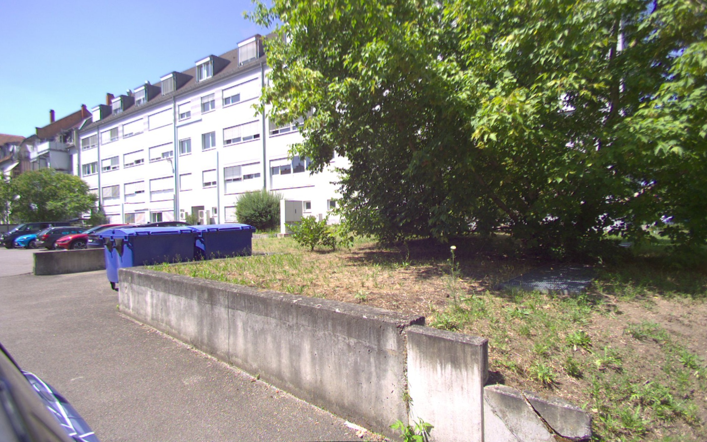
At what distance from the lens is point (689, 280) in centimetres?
383

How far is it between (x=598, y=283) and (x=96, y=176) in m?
50.6

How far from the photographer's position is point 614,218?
17.0 ft

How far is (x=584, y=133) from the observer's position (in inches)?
164

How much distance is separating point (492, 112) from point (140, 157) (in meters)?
40.8

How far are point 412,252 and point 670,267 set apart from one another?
3769 mm

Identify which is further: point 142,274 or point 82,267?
point 82,267

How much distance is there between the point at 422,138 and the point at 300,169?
2464cm

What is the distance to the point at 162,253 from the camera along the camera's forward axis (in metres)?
6.51

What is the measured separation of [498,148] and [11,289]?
36.0 feet

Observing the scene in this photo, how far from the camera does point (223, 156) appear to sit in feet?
96.6

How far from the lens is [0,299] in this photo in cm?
763

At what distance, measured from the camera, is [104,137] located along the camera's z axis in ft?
137

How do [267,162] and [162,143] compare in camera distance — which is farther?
[162,143]

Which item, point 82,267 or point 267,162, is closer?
point 82,267

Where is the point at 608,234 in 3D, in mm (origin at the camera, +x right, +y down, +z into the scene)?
(3701, 208, 5226)

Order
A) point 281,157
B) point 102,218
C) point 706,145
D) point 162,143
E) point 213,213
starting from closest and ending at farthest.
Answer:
point 706,145 → point 281,157 → point 213,213 → point 162,143 → point 102,218

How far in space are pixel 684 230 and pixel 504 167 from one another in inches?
87.4

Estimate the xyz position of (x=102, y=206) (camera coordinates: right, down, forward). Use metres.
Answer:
(-28.07, -1.46, 42.07)

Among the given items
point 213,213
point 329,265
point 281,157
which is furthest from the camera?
point 213,213

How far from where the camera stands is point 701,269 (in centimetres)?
443

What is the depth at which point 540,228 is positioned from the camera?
5399mm

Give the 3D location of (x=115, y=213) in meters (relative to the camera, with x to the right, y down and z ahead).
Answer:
(-25.42, -0.67, 40.06)
